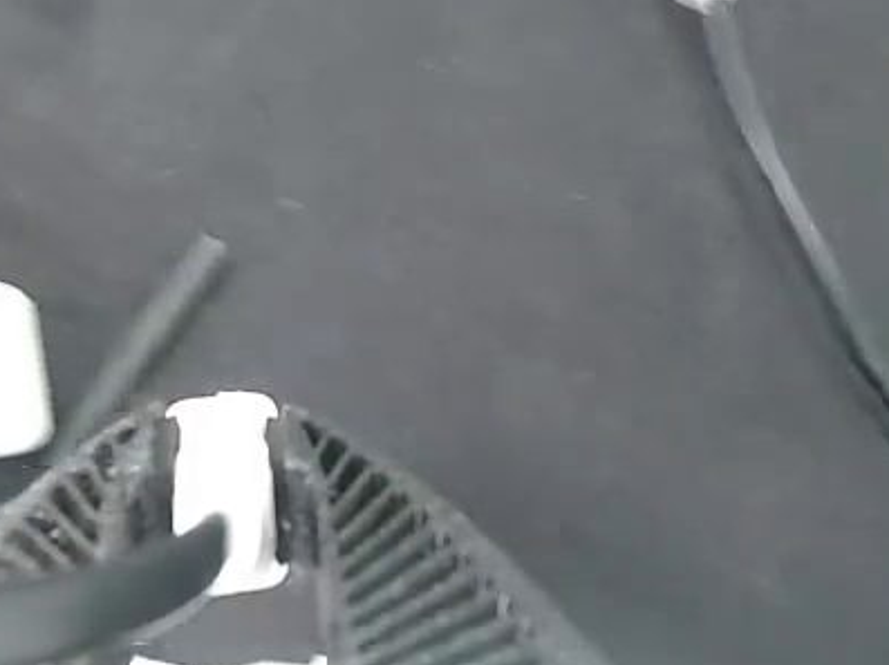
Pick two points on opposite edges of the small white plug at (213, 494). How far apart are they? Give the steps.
Physical size ≈ 1.2 cm
Opposite edges: (173, 497), (274, 491)
Size in pixels = √((274 − 173)² + (497 − 491)²) = 101 px
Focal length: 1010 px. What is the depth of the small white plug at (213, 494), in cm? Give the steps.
Distance from the camera = focal length × physical size ÷ size in pixels = 1010 × 1.2 ÷ 101 = 12.0 cm
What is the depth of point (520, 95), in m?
0.223
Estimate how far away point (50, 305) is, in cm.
20.4
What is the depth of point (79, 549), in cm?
10.5
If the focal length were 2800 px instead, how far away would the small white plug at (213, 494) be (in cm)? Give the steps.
Distance from the camera = focal length × physical size ÷ size in pixels = 2800 × 1.2 ÷ 101 = 33.3 cm
